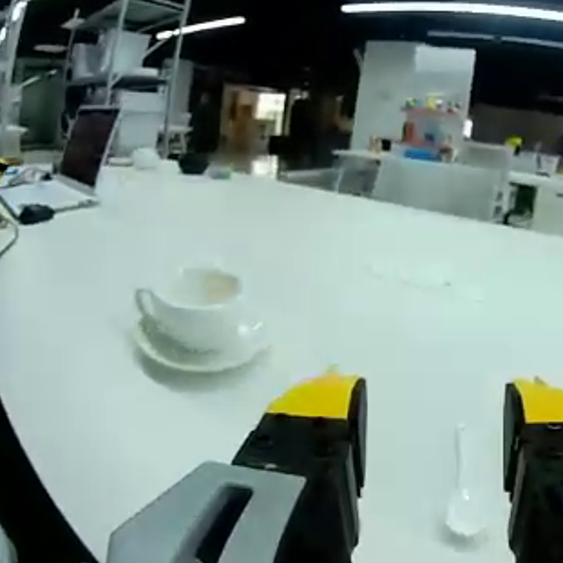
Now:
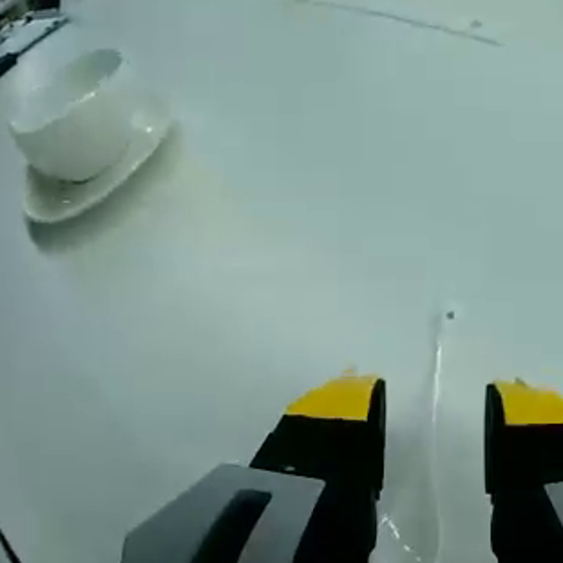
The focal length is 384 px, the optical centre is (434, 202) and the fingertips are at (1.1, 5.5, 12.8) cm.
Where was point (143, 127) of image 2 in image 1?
[244, 336]
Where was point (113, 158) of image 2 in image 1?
[225, 350]
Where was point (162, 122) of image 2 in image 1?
[260, 341]
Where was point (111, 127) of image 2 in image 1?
[223, 327]
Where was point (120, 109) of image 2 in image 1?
[232, 319]
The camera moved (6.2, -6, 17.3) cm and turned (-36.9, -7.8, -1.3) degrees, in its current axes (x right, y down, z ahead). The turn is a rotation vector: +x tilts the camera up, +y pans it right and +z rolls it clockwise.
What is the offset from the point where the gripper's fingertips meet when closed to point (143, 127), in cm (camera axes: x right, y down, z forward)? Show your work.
Same point in image 1: (244, 336)
Lens distortion: too large to triangulate
Estimated depth ≈ 22.1 cm
Right of the camera ≈ -21.6 cm
Down from the camera ≈ -5.6 cm
From the fingertips = (right, down, depth) - fingertips = (-21.6, -5.6, 22.1) - (1.1, 5.5, 12.8) = (-22.7, -11.1, 9.3) cm
Between the fingers? no
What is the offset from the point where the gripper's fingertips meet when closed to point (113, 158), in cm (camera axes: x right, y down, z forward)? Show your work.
Same point in image 1: (225, 350)
Lens distortion: too large to triangulate
Estimated depth ≈ 19.2 cm
Right of the camera ≈ -21.9 cm
Down from the camera ≈ -3.0 cm
From the fingertips = (right, down, depth) - fingertips = (-21.9, -3.0, 19.2) - (1.1, 5.5, 12.8) = (-23.0, -8.5, 6.4) cm
Between the fingers? no
